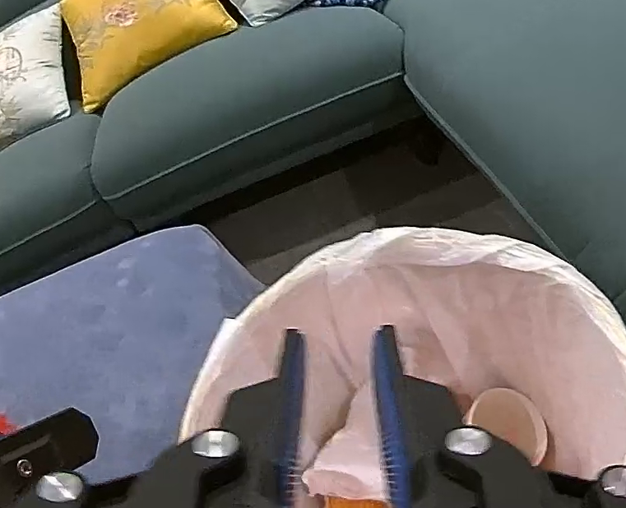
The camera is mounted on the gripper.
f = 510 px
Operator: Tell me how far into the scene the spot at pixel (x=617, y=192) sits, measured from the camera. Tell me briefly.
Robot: The spot at pixel (x=617, y=192) lies at roughly 48.6 centimetres from the camera.
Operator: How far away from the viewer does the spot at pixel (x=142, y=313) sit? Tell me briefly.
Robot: The distance from the camera to the spot at pixel (x=142, y=313) is 49.1 centimetres.
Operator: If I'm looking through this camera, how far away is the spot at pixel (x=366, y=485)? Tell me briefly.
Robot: The depth of the spot at pixel (x=366, y=485) is 34.2 centimetres.
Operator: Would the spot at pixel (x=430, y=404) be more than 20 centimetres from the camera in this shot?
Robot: No.
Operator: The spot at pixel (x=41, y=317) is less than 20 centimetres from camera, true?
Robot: No.
